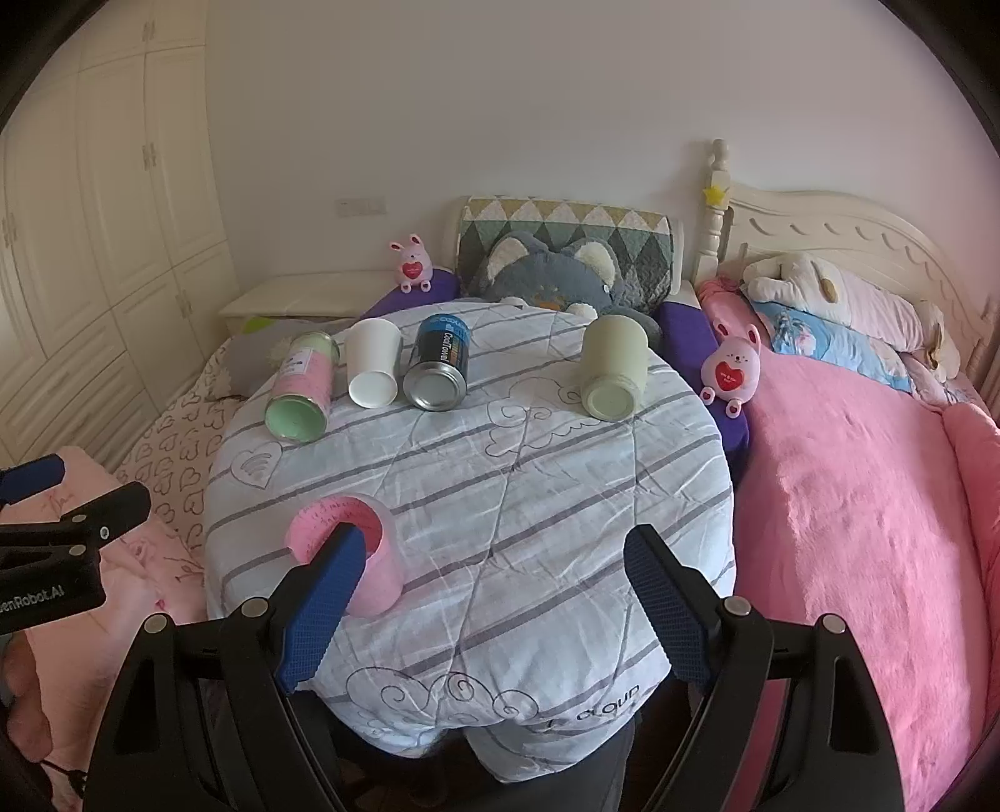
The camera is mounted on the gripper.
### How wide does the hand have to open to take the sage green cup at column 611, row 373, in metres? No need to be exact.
I'd say 0.07m.

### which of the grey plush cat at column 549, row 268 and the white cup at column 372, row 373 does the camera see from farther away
The more distant is the grey plush cat.

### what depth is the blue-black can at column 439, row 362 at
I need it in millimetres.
360mm.

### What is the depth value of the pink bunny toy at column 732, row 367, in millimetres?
571mm.

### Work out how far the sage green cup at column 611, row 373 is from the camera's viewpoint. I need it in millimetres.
Approximately 343mm.

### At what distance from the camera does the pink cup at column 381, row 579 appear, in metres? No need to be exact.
Around 0.21m.

